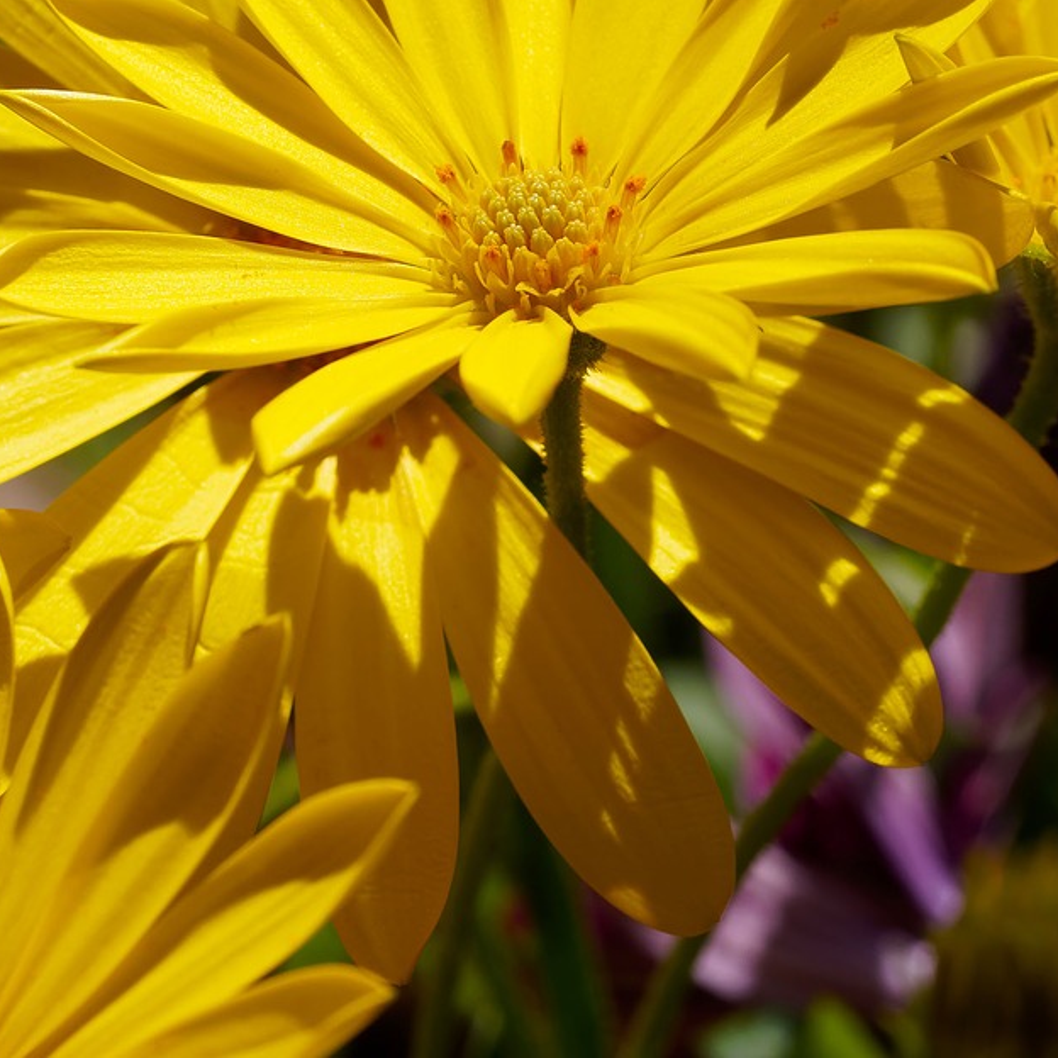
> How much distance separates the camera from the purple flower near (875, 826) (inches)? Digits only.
8.8
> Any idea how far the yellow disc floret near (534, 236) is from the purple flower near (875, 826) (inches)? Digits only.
3.2
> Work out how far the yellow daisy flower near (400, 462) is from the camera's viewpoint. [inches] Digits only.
6.3
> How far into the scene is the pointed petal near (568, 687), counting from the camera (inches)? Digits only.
5.9
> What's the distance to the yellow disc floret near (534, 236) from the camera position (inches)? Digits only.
6.2
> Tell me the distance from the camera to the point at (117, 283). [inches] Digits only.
5.8
